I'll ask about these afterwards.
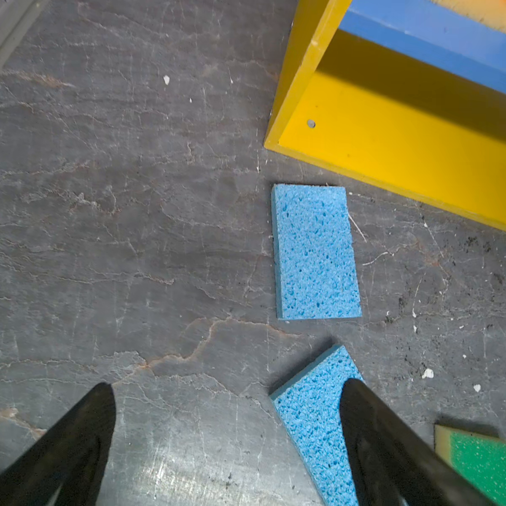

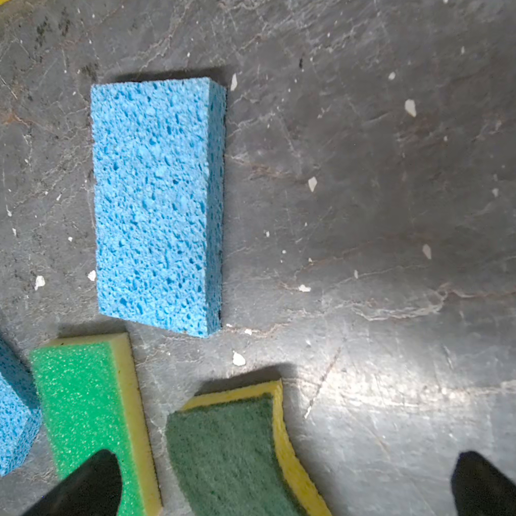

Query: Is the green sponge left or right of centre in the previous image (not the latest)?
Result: right
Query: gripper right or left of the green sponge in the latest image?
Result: right
